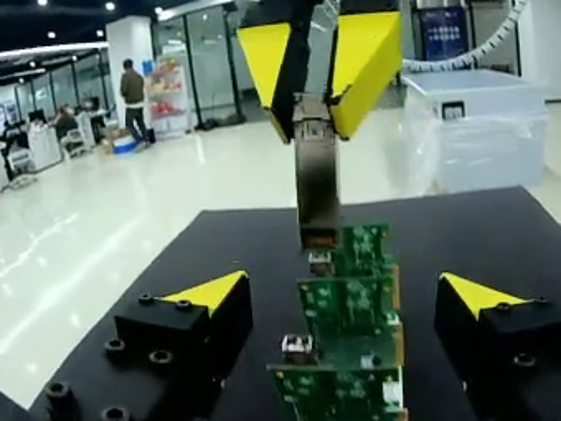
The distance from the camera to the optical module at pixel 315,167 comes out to 0.12 metres.
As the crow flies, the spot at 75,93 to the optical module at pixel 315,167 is 7.39 metres.
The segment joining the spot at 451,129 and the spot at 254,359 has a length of 2.16 metres.
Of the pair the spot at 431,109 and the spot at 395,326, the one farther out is the spot at 431,109.
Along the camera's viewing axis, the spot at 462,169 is 2.14 metres out.
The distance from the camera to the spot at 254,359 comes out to 0.36 metres.
